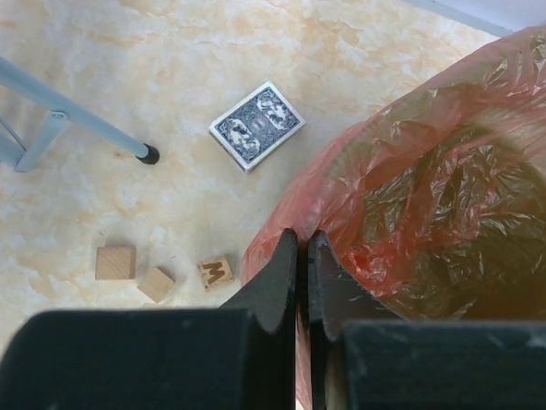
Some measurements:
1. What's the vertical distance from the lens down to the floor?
435 mm
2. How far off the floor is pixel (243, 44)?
0 mm
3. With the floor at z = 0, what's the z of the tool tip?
290 mm
